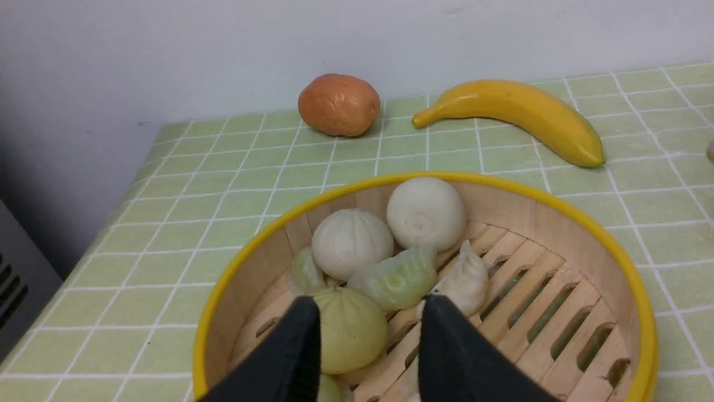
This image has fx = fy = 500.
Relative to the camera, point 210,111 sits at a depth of 60.1 centimetres.
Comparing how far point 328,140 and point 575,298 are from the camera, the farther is point 328,140.
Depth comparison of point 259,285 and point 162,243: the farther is point 162,243.
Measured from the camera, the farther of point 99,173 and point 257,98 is point 99,173.
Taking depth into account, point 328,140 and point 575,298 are 29.5 centimetres apart.
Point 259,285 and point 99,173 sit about 45.4 centimetres from each other.
